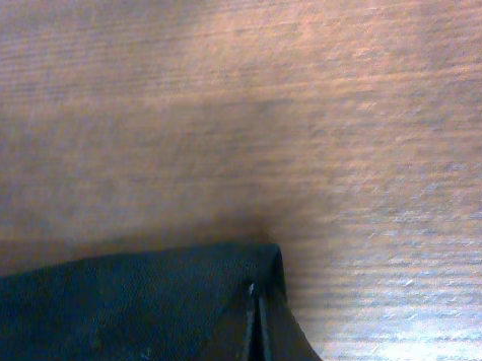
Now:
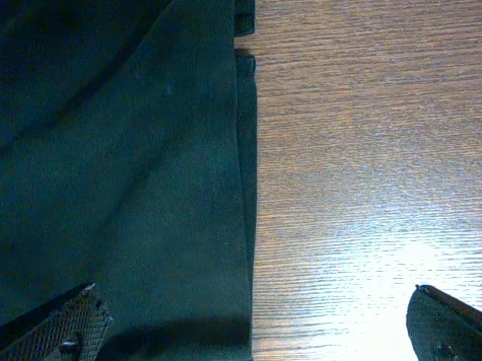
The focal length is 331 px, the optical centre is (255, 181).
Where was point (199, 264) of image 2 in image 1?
out of view
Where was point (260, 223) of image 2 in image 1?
out of view
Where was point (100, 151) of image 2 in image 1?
out of view
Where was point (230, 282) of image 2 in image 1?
out of view
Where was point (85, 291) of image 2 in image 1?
on the gripper
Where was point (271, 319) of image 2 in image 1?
out of view
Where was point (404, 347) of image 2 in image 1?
out of view
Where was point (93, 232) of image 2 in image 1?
out of view
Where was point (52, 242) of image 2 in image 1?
out of view
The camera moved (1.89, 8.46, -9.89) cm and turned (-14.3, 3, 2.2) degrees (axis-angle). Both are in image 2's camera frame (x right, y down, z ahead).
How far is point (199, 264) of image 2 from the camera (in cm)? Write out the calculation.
In image 1: out of view, so can't triangulate
Depth by eye: about 23.3 cm
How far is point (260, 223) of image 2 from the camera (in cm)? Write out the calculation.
In image 1: out of view, so can't triangulate
Depth by eye: about 22.8 cm
